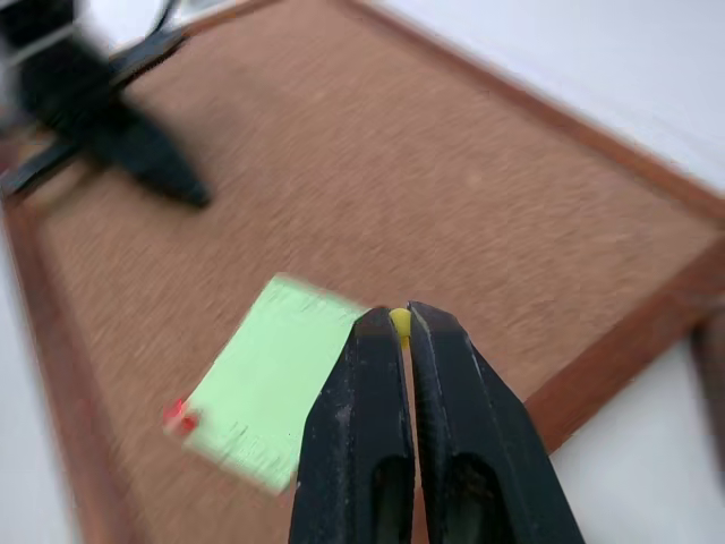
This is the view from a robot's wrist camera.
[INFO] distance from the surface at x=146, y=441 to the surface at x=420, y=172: 17.6 centimeters
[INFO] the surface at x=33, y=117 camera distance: 23.3 centimeters
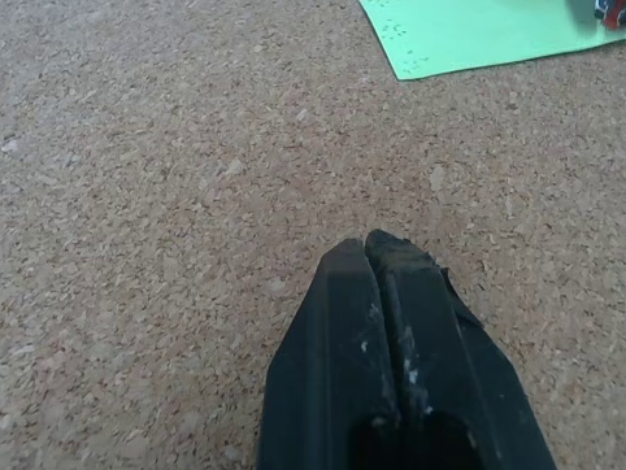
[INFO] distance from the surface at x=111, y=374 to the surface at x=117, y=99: 8.3 centimeters
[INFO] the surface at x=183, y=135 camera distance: 13.4 centimeters
